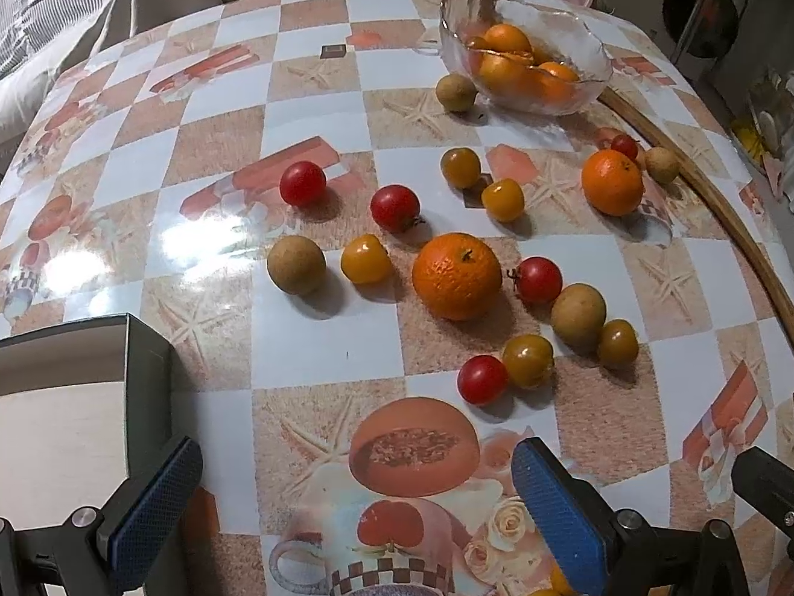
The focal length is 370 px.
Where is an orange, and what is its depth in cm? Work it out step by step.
Pixel: (457, 276)
Endpoints: (431, 240), (484, 314)
Size in the image = √((484 − 431)² + (314 − 240)²) = 91 px
True size ≈ 3.6 cm
Depth = focal length × true size ÷ size in the image = 370 × 3.6 ÷ 91 = 14.6 cm
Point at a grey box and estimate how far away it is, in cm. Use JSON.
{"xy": [149, 378], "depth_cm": 14.3}
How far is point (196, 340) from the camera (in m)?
0.165
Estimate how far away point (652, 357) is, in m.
0.146
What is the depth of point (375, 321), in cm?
16.2
